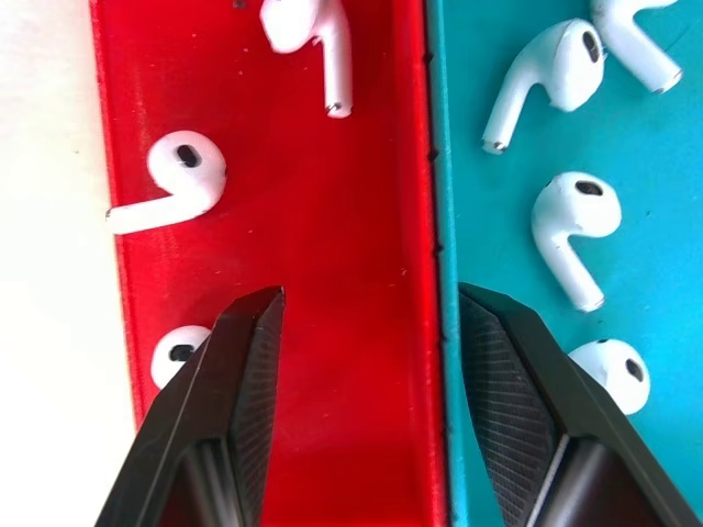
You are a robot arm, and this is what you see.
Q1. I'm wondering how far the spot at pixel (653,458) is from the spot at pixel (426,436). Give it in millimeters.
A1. About 36 mm, straight-line.

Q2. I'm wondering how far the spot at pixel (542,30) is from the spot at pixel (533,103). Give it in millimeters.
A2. About 19 mm, straight-line.

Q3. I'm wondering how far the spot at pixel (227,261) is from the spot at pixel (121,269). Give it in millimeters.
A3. About 29 mm, straight-line.

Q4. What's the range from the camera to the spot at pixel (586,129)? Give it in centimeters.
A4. 12.2 cm from the camera.

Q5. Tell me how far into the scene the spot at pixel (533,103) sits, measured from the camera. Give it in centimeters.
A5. Estimated at 12.0 cm.

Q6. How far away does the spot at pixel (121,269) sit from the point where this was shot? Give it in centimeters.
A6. 11.9 cm.

